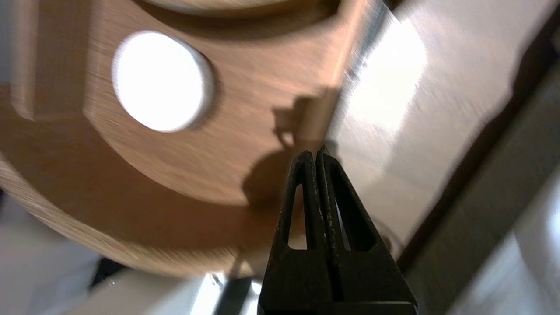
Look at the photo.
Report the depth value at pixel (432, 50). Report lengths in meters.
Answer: Around 0.681 meters.
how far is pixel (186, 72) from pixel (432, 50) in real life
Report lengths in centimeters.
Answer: Around 64.4 centimeters.
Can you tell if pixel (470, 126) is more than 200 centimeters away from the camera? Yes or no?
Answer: No.
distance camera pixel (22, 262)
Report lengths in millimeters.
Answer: Around 225 millimeters.
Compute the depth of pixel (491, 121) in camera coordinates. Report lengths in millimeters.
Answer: Around 686 millimeters.
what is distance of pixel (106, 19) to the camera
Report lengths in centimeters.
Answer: Around 29.8 centimeters.
